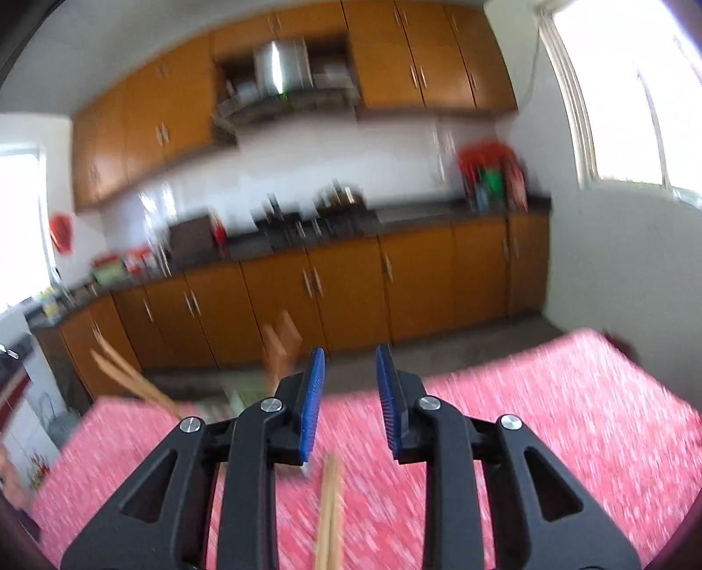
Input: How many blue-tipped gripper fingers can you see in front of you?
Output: Two
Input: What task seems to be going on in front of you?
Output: You seem to be handling thin wooden sticks, perhaps chopsticks, on a cloth-covered table, though the exact task isn't clear.
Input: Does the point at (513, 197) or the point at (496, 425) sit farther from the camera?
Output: The point at (513, 197).
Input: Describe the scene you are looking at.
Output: You are in a kitchen with brown wooden cabinets above and below a dark counter that holds a stove and various items. In front of you is a surface covered with a pink and white patterned cloth, with some chopsticks or thin wooden sticks on it. Bright windows light the room from the left and right.
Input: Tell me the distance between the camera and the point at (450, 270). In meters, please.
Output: 1.43 m.
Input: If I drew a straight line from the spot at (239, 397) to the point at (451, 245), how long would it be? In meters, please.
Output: 1.33 m.
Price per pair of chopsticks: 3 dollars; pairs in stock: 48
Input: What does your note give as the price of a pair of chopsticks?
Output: 3 dollars
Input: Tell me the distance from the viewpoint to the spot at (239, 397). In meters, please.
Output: 0.30 m.
